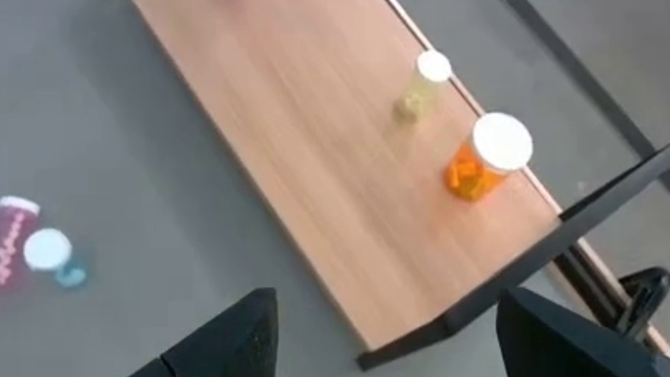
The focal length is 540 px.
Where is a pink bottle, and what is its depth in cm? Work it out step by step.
Location: (15, 210)
Opposite edges: (4, 287), (20, 197)
Size in the image = √((20 − 4)² + (287 − 197)²) = 91 px
Physical size ≈ 6.5 cm
Depth = focal length × physical size / size in the image = 540 × 6.5 / 91 = 38.6 cm
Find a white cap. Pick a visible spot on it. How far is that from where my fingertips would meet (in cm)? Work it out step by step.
Where the fingertips would meet: at (402, 318), depth ≈ 10.9 cm
White cap: at (503, 141), depth ≈ 37.4 cm
Forward = object depth − fingertip depth = 37.4 − 10.9 = 26.5 cm
Right of the fingertips ≈ 9.6 cm
Down from the fingertips ≈ -7.6 cm
Straight-line distance = √(forward² + right² + down²) = √(26.5² + 9.6² + (-7.6)²) = 29.2 cm
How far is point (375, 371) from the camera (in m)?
0.411
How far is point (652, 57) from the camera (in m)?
1.748
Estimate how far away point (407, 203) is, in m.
0.418
